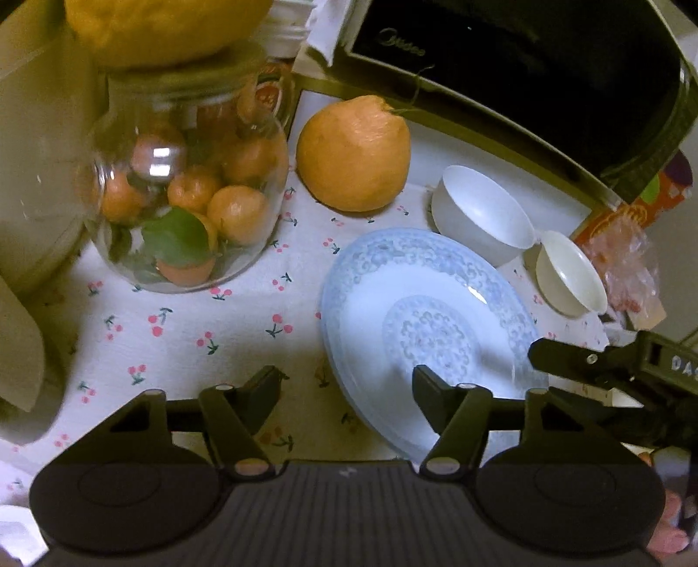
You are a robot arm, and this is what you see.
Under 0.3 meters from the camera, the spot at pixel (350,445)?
Yes.

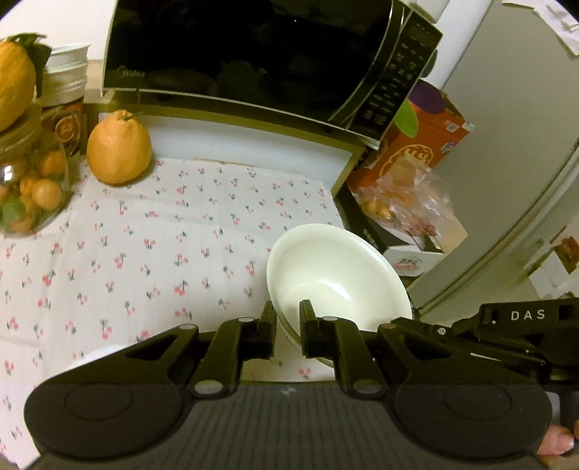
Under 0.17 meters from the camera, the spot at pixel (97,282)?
No.

